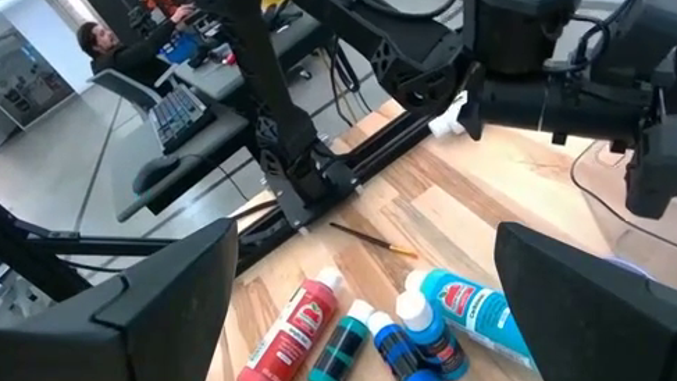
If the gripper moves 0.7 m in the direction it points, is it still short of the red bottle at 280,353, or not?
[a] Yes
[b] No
[b]
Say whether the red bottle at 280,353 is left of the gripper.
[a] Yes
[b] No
[a]
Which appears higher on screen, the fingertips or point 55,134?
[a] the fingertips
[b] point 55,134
[b]
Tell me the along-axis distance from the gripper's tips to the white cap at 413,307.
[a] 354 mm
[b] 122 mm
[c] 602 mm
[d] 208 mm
[d]
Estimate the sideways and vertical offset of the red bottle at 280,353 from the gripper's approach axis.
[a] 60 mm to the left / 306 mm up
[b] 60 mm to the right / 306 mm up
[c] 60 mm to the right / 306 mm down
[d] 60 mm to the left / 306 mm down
[d]
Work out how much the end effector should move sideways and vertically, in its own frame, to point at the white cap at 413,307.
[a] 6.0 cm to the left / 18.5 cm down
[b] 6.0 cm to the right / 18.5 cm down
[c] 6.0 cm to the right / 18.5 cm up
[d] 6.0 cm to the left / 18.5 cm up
[b]
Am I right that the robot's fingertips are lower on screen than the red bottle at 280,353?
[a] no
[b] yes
[a]
